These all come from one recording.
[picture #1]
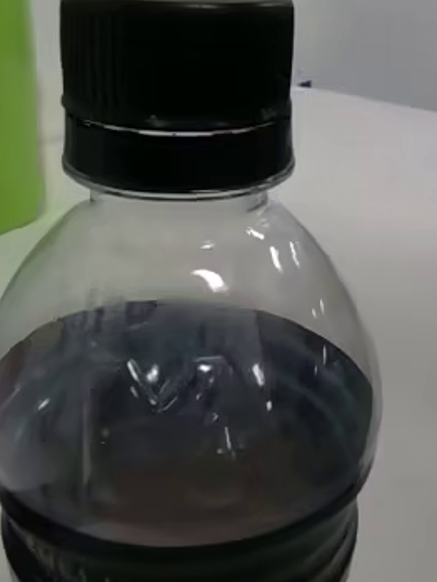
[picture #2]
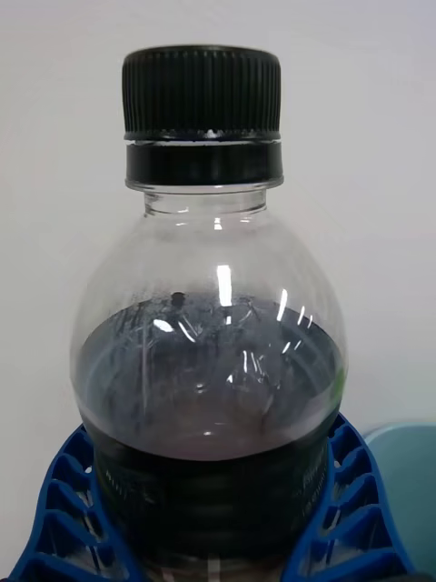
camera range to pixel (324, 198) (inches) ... 9.4
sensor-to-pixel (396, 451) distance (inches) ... 12.4
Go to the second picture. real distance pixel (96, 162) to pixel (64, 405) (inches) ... 6.5
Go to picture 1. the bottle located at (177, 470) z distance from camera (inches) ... 3.5
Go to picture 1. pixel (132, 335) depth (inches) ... 3.6
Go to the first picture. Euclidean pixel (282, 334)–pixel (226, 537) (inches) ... 1.2
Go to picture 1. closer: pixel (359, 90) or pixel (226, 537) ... pixel (226, 537)
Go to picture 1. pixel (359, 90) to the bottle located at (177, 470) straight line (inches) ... 43.4
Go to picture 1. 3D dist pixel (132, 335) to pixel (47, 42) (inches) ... 23.9
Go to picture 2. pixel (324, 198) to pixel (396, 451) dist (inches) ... 9.3
